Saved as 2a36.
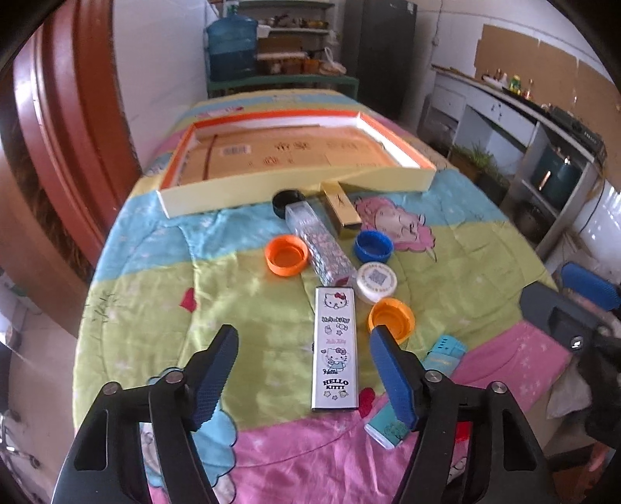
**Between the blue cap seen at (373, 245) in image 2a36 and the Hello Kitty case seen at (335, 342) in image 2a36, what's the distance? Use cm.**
9.3 centimetres.

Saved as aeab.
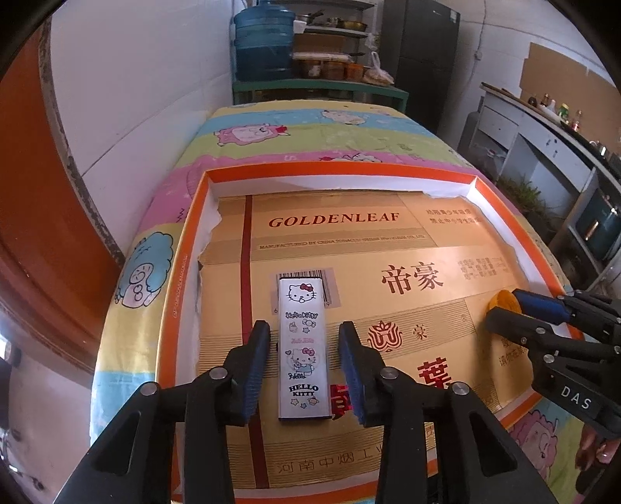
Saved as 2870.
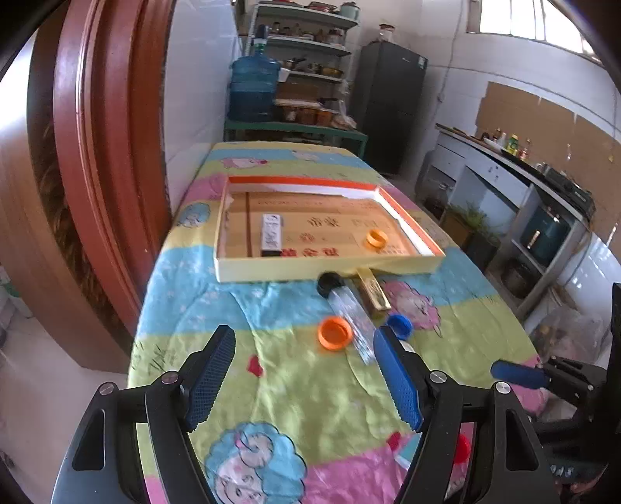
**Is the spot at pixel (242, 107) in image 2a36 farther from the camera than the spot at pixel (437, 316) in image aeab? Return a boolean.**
True

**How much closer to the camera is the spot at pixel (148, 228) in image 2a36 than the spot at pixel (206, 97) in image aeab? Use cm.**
24.6 centimetres.

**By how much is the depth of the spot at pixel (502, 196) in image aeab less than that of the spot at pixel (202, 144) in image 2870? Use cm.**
27.6 centimetres.

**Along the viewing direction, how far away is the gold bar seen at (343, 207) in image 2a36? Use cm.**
20.0 centimetres.

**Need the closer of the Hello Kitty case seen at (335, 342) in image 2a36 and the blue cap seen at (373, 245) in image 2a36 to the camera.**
The Hello Kitty case.

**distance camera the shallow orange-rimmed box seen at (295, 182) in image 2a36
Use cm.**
21.6 centimetres.

